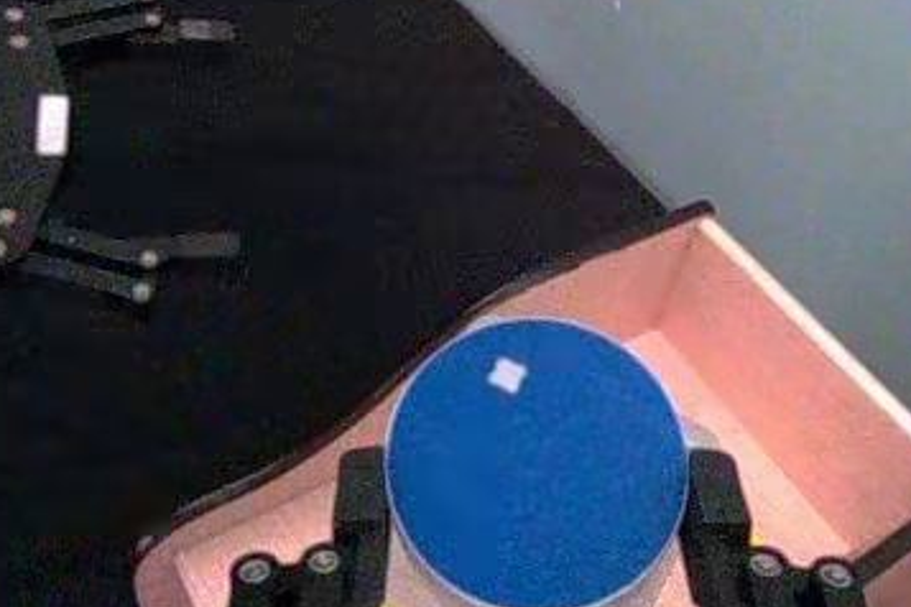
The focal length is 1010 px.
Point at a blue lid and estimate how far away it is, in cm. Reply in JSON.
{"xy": [534, 462], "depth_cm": 15.4}
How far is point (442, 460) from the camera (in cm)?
15.4
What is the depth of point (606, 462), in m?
0.154
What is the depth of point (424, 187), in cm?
50.7
